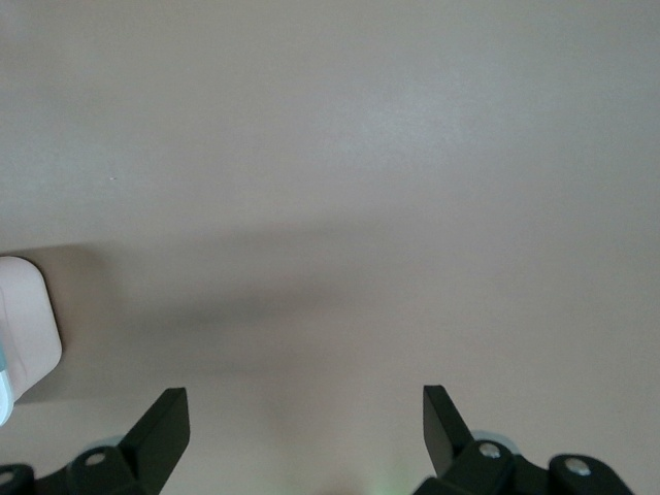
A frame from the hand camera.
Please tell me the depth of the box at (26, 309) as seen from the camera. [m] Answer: 0.560
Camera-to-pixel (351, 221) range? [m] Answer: 0.582
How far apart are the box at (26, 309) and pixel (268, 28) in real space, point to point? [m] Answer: 0.519
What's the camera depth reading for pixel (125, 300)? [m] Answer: 0.625
